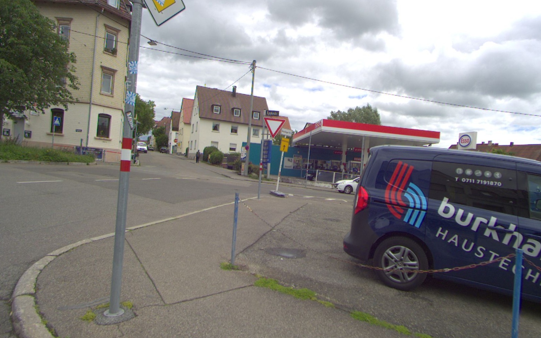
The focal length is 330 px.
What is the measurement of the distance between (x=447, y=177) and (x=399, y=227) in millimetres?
812

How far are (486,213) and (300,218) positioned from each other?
5062mm

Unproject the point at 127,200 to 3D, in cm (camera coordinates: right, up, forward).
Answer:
(-371, -79, 878)

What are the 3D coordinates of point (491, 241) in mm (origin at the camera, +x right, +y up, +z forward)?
(2497, -794, 3653)

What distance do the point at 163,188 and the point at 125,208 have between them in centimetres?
468

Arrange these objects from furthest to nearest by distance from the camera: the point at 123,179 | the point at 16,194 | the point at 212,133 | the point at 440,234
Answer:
the point at 212,133 > the point at 123,179 > the point at 16,194 > the point at 440,234

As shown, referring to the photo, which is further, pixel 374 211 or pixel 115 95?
pixel 115 95

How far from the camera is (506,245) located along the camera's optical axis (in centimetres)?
361

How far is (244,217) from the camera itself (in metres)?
7.65

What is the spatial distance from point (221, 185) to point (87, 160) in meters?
8.43

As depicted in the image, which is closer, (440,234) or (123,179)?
(440,234)

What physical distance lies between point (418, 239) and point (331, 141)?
33.9 metres

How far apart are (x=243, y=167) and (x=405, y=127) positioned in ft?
48.8

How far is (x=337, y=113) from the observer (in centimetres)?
5550

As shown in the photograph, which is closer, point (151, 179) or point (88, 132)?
point (151, 179)

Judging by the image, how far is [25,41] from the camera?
17174 mm

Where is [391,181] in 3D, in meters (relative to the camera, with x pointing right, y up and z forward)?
(1.56, -0.15, 4.20)

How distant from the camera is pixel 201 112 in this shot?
53.0 meters

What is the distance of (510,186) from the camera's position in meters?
3.68

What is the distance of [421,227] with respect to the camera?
13.0ft

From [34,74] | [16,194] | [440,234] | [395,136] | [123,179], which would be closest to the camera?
[440,234]

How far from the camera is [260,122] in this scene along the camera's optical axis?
56244 mm

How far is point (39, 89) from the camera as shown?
1765 centimetres
